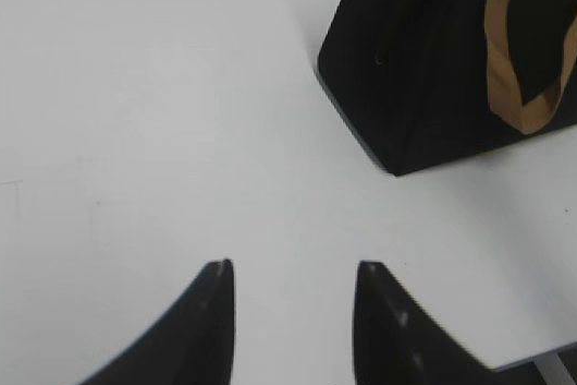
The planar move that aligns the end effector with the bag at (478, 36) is 13 cm to the right and 2 cm up.
